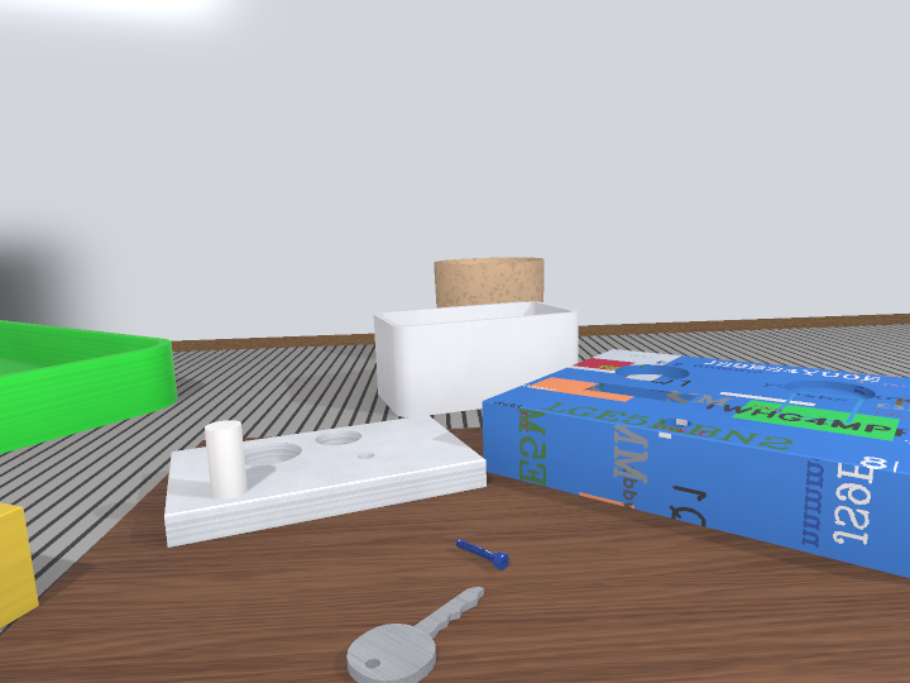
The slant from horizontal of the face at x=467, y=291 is 89 deg.
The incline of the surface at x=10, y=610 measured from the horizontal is 90 deg.
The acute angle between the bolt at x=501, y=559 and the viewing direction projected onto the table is 46 deg.
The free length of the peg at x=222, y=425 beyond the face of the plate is 2.8 cm.
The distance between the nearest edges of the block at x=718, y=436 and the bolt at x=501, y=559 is 6.7 cm.
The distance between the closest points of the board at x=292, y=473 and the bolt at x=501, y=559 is 4.8 cm.
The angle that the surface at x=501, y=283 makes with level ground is 89 deg.
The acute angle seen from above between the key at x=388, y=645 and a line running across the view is 50 deg.
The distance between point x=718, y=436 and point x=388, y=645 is 14.3 cm.
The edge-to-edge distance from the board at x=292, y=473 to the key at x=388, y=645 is 7.8 cm.
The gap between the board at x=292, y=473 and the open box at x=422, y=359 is 4.3 cm.
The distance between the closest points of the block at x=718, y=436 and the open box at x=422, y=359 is 2.8 cm.
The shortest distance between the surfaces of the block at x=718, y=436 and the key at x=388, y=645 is 8.7 cm.
